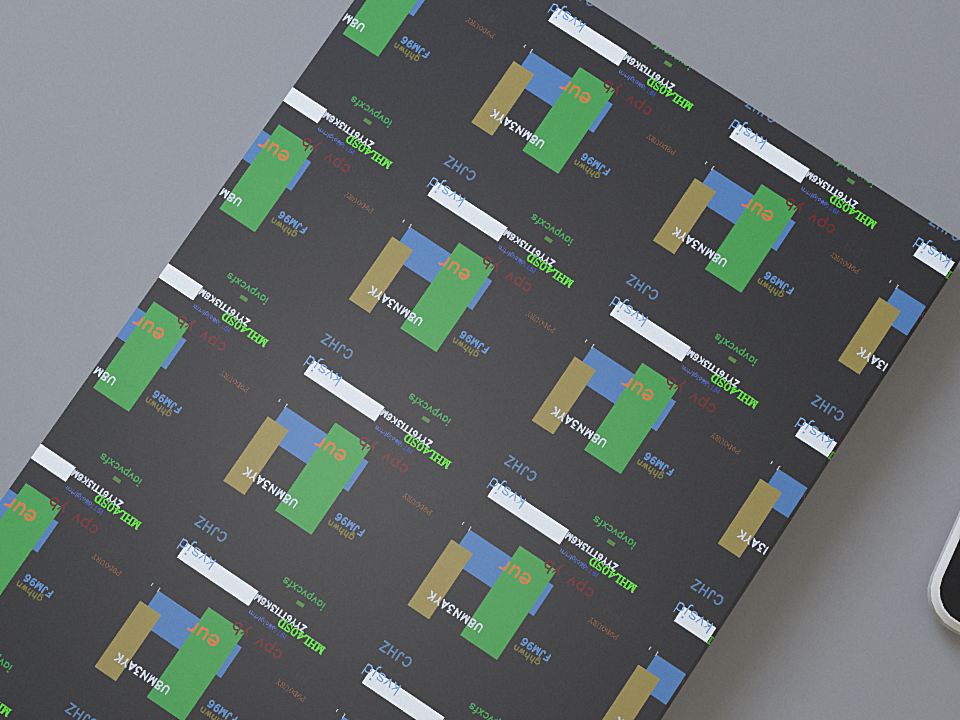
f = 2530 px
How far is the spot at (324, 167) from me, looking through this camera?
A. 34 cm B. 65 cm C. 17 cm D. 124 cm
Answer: B
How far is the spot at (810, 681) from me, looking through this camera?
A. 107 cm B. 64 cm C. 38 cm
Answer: B
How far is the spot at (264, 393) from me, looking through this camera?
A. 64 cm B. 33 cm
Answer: A
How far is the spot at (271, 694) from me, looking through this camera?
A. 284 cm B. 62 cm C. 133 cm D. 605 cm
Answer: B
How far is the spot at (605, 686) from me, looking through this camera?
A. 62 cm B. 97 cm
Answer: A
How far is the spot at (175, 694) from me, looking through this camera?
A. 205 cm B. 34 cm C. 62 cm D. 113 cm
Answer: C
